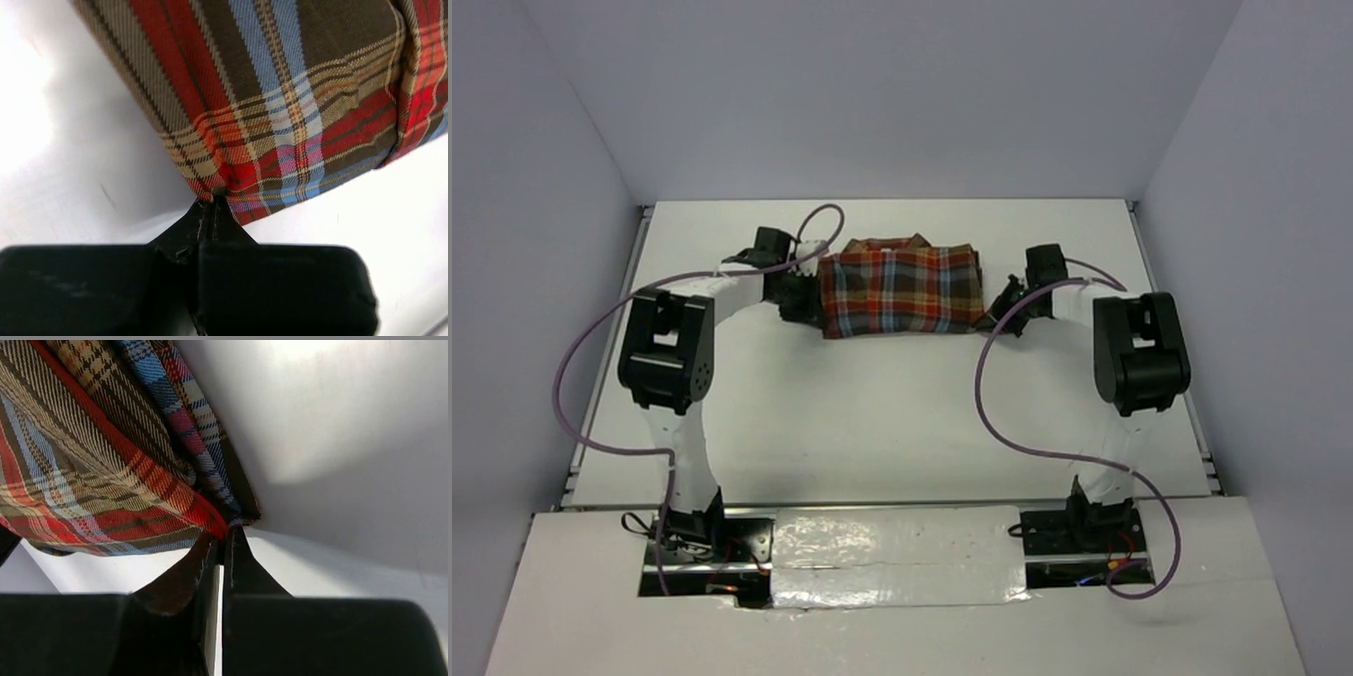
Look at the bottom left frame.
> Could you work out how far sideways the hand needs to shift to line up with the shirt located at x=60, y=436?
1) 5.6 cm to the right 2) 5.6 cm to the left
2
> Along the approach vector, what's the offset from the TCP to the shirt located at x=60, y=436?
1.0 cm.
